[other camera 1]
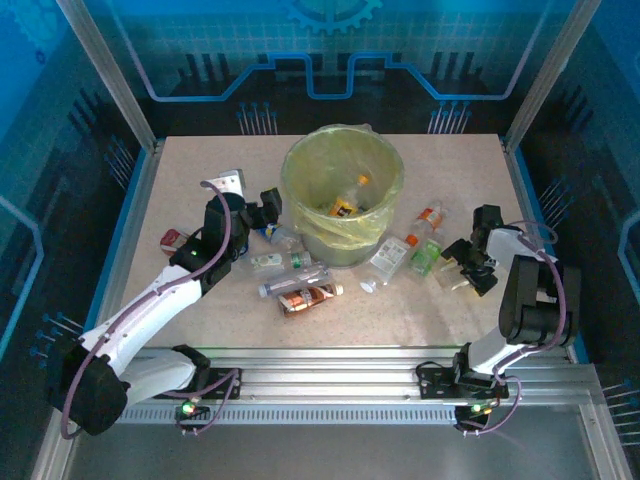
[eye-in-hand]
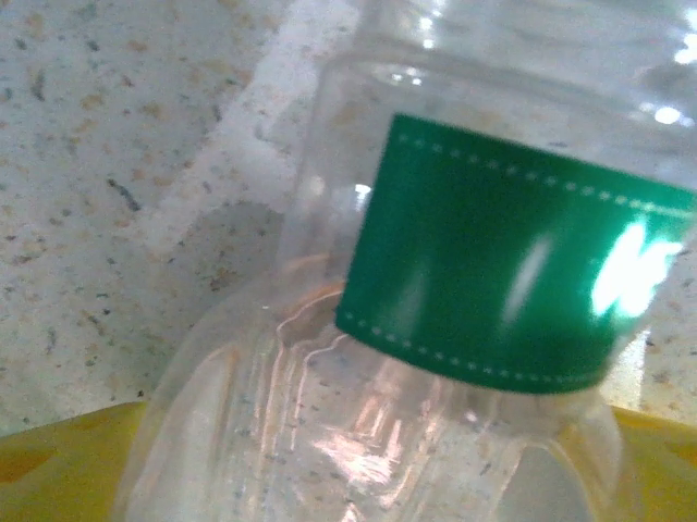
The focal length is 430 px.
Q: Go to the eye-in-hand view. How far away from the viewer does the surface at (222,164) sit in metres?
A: 0.080 m.
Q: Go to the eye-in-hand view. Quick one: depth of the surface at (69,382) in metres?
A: 0.103 m.
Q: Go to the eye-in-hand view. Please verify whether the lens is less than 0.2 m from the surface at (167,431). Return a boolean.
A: True
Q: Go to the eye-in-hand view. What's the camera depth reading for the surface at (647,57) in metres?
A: 0.066 m.
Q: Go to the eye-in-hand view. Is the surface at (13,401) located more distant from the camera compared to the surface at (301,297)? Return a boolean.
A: True
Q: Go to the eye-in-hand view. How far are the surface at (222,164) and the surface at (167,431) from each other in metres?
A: 0.063 m.
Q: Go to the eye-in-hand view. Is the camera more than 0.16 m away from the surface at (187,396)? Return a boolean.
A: False
